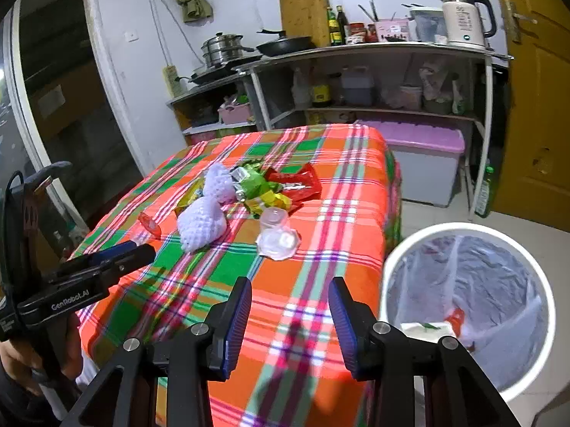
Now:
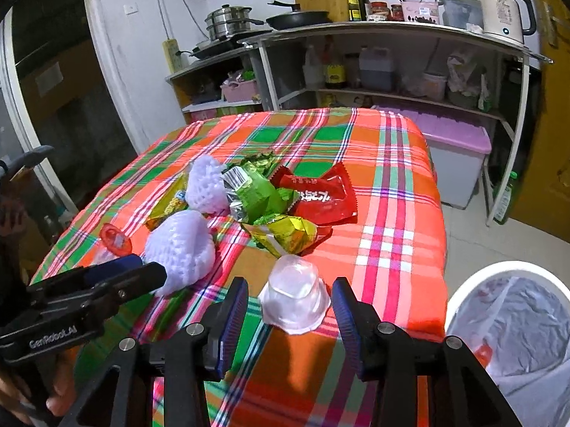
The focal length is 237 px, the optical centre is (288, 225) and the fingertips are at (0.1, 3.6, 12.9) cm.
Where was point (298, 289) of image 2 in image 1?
[279, 234]
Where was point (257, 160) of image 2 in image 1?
[253, 163]
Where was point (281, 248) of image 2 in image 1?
[268, 209]
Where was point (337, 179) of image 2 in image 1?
[308, 174]
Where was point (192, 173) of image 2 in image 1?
[208, 174]
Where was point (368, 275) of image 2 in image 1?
[324, 226]
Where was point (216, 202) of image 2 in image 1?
[226, 194]
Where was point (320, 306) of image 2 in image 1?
[293, 244]
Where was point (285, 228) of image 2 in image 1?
[270, 198]
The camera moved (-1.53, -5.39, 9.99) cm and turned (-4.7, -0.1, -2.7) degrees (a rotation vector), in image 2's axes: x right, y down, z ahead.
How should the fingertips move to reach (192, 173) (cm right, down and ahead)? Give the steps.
Match in image 1: (208, 174)
Lens distortion: too large to triangulate
Estimated depth ≈ 22.3 cm
Right of the camera ≈ -9.7 cm
Down from the camera ≈ -5.3 cm
Offset = (right, down, depth) − fingertips = (-9.7, -5.3, 22.3) − (0.1, 3.6, 12.9) = (-9.8, -8.9, 9.4) cm
Would the fingertips close on that exact spot? no
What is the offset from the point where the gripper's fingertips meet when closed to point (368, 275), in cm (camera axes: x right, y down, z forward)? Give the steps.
Match in image 1: (324, 226)
Lens distortion: small
Corrected for the turn = (324, 226) rotated by (4.7, 0.1, 2.7) degrees = (325, 208)
Disparity in y = 208 − 275 = -67 px
Pixels from centre = 208 − 225 = -17 px
Depth = (focal length × move down − pixels from centre × move ahead) / disparity = (237 × (-5.39) − (-17) × 9.99) / (-67) = (-1277.43 − (-169.83)) / (-67) = -1107.6 / (-67) = 16.5 cm
Right of the camera ≈ 5.9 cm
Down from the camera ≈ 3.7 cm
Offset = (right, down, depth) − fingertips = (5.9, 3.7, 16.5) − (0.1, 3.6, 12.9) = (5.8, 0.1, 3.6) cm
Would the fingertips close on that exact spot? no
